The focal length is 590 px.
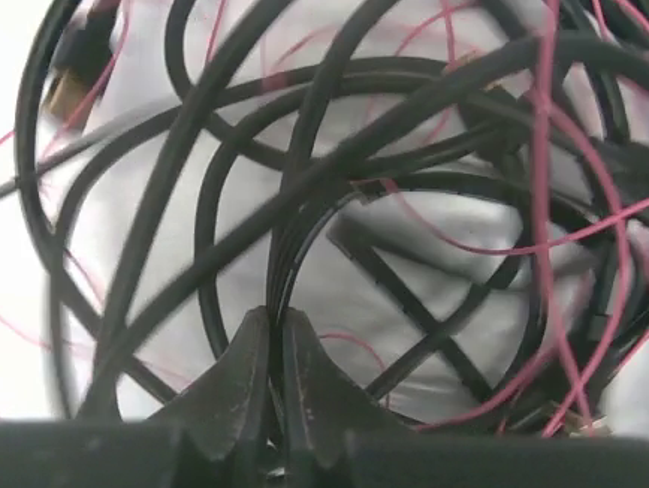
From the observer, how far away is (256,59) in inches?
8.03

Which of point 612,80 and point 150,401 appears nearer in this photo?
point 612,80

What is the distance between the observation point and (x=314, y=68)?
7.95 inches

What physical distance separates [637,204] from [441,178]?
0.056 metres

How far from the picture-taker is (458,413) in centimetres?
20.9

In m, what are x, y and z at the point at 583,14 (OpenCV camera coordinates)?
(0.078, -0.070, 0.185)

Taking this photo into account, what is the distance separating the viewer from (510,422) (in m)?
0.199

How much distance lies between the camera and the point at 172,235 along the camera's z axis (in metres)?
0.214

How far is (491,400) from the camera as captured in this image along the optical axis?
20.3 cm

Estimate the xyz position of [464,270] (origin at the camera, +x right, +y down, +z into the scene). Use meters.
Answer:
(0.048, 0.009, 0.204)

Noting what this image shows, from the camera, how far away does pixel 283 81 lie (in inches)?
8.01

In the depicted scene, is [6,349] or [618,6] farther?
[6,349]

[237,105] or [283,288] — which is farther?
[237,105]

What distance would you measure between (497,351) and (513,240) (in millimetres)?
39

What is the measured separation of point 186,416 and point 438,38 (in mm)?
163

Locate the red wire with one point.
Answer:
(543,196)

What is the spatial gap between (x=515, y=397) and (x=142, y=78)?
0.565 feet

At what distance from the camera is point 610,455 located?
0.034 meters
